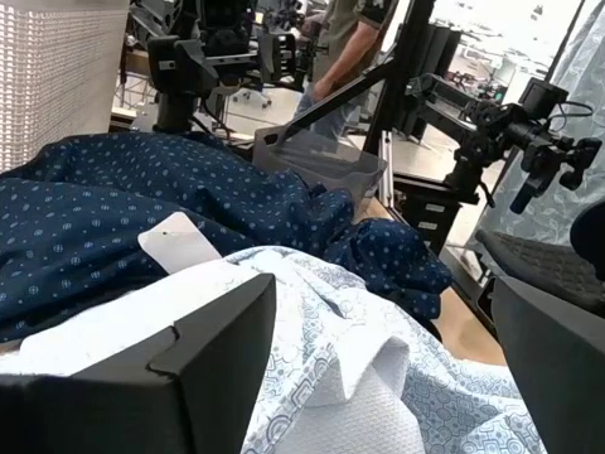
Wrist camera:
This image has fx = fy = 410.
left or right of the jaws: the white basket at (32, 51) From what I can see, left.
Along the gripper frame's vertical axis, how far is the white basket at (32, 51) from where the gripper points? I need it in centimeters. Go 8.0 cm up.
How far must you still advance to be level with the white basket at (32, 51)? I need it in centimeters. Roughly 24.9 cm ahead of the tips.
